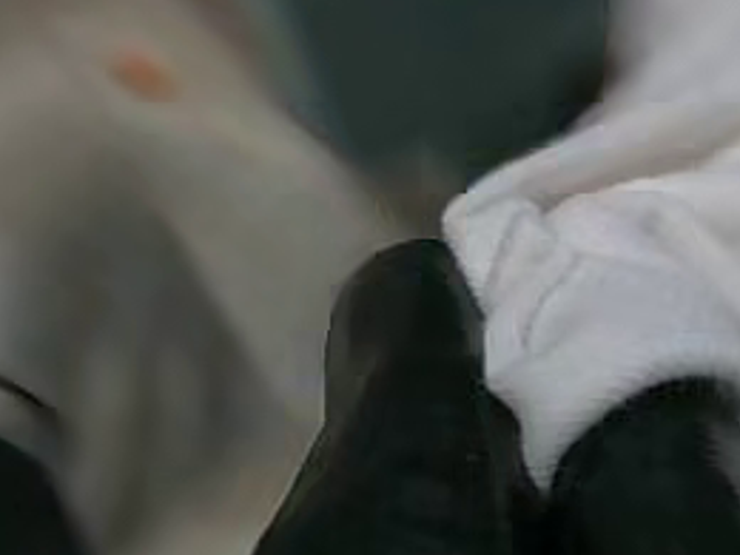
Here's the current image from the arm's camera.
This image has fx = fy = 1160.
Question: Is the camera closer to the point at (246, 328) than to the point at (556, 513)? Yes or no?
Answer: no

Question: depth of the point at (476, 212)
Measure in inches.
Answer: 3.8 in

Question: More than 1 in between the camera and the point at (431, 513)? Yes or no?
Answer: yes

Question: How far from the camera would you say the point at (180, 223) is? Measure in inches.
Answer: 38.6 in

